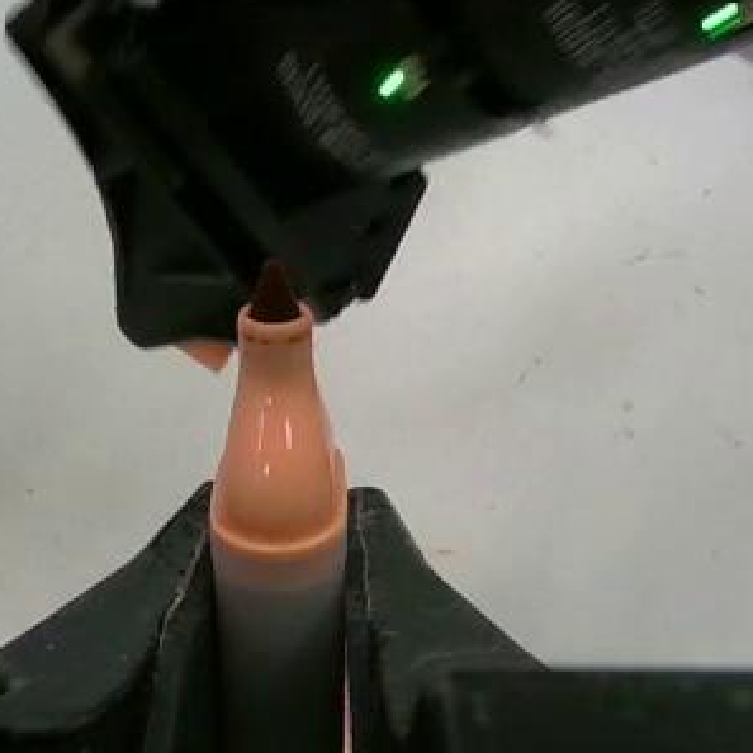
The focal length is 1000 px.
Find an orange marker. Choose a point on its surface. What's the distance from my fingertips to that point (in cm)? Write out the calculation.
Where the fingertips would meet: at (295, 509), depth ≈ 14.9 cm
Orange marker: at (280, 503), depth ≈ 9.7 cm
Ahead = object depth - fingertip depth = 9.7 - 14.9 = -5.2 cm
Right of the fingertips ≈ 0.0 cm
Down from the fingertips ≈ -0.6 cm
Distance = sqrt(ahead^2 + right^2 + down^2) = sqrt((-5.2)^2 + 0.0^2 + (-0.6)^2) = 5.2 cm
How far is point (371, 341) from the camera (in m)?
0.478
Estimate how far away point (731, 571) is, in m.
0.437
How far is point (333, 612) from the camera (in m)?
0.105
